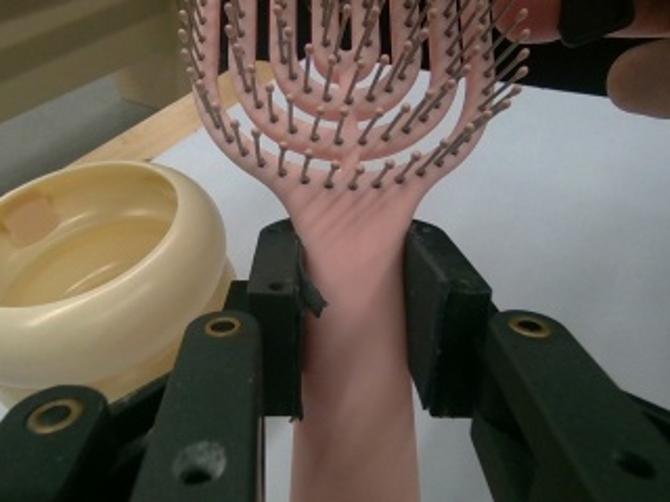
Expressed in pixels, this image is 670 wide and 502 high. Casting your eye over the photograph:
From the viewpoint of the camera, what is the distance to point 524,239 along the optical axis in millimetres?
287

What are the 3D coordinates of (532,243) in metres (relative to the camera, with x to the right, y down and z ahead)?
(0.120, -0.004, 0.285)

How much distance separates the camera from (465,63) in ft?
0.295

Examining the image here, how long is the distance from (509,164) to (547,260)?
0.100 m

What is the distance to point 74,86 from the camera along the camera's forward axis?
1.301 meters

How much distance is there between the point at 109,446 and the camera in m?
0.060

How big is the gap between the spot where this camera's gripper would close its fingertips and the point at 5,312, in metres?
0.103

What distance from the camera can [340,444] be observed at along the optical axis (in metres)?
0.088

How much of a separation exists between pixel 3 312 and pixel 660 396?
262 millimetres

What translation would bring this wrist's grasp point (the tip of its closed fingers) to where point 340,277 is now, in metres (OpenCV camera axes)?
(-0.001, 0.003, -0.020)

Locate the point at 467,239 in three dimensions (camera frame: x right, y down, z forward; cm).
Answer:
(8.2, -0.7, 28.8)

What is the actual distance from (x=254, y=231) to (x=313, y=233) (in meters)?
0.214

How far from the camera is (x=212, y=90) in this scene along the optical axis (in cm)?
9.4

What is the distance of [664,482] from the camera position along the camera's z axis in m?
0.048

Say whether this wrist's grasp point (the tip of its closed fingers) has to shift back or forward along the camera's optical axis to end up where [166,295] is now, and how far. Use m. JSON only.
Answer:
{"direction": "forward", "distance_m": 0.031}

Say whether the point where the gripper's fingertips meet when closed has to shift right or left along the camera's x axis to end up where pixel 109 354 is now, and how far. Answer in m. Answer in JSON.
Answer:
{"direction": "left", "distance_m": 0.072}

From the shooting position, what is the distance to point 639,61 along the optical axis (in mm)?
122

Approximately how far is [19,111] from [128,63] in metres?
0.362

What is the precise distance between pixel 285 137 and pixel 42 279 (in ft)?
0.518

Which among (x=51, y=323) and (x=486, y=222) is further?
(x=486, y=222)

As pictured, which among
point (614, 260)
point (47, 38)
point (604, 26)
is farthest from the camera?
point (47, 38)

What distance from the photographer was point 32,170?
1.647 meters

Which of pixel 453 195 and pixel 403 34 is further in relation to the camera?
pixel 453 195

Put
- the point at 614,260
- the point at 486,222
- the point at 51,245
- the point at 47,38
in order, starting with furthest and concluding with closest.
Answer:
1. the point at 47,38
2. the point at 486,222
3. the point at 614,260
4. the point at 51,245

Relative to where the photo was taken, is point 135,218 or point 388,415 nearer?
point 388,415

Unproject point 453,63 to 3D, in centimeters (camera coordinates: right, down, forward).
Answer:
(2.3, -3.6, 8.9)

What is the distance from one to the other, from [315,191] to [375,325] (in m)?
0.030
